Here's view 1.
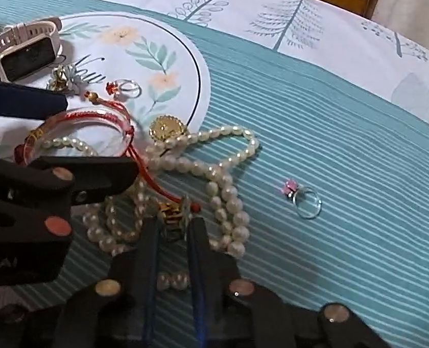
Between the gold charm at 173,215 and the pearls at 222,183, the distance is 1.2 inches.
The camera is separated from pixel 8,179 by 3.1 inches.
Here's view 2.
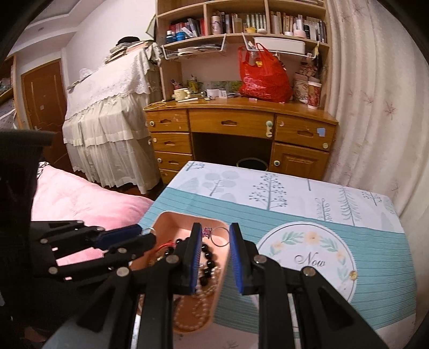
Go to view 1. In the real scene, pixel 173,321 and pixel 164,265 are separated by 1.0 inches, point to point.
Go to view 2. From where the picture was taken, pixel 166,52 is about 33.8 inches away.
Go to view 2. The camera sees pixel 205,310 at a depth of 6.9 inches.
